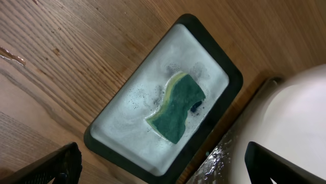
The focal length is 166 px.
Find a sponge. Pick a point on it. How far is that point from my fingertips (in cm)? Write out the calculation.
Where the fingertips would meet: pixel (162, 151), depth ~ 9.5 cm
Sponge: pixel (178, 106), depth ~ 29.7 cm
Ahead = object depth - fingertip depth = 29.7 - 9.5 = 20.2 cm
Right of the fingertips ~ 2.8 cm
Down from the fingertips ~ -0.7 cm
Distance = sqrt(ahead**2 + right**2 + down**2) = sqrt(20.2**2 + 2.8**2 + (-0.7)**2) = 20.4 cm
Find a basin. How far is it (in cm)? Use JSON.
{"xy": [102, 148], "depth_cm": 28.6}
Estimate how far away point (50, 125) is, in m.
0.255
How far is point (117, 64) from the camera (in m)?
0.281
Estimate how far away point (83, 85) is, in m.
0.265
